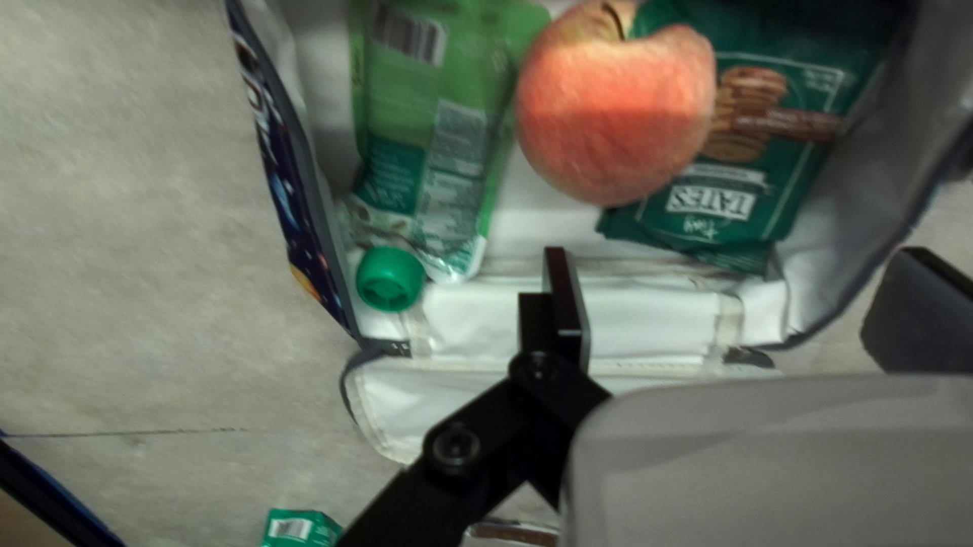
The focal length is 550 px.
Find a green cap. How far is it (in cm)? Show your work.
Position in the image: (390, 278)
Opposite edges: (358, 263), (420, 295)
Size in pixels = sqrt((420 - 358)**2 + (295 - 263)**2) = 70 px
Actual size ~ 3.2 cm
Distance from the camera = focal length * actual size / size in pixels = 550 * 3.2 / 70 = 25.1 cm
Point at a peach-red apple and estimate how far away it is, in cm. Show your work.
Position in the image: (615, 114)
Opposite edges: (524, 63), (703, 145)
Size in pixels = sqrt((703 - 524)**2 + (145 - 63)**2) = 197 px
Actual size ~ 6.7 cm
Distance from the camera = focal length * actual size / size in pixels = 550 * 6.7 / 197 = 18.7 cm
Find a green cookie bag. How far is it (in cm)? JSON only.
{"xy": [752, 174], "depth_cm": 23.7}
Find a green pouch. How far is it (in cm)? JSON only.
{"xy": [426, 152], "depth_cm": 23.3}
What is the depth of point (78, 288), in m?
0.340
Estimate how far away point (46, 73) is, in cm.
24.8
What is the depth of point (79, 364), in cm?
39.1
